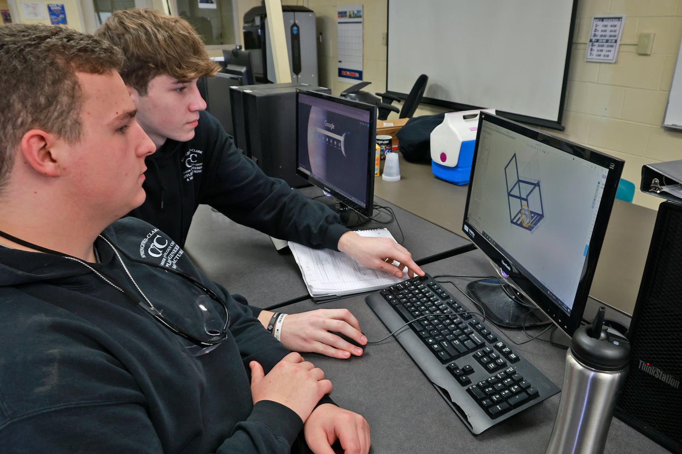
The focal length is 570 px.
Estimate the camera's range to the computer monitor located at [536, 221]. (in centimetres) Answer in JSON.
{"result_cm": 99.0}

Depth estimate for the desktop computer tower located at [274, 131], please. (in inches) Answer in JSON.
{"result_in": 68.7}

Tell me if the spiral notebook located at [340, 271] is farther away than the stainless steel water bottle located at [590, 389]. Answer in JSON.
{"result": true}

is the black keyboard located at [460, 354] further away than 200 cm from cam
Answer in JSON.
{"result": false}

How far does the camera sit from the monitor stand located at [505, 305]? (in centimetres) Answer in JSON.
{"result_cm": 112.1}

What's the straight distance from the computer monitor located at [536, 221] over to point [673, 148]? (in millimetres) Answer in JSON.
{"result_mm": 1549}

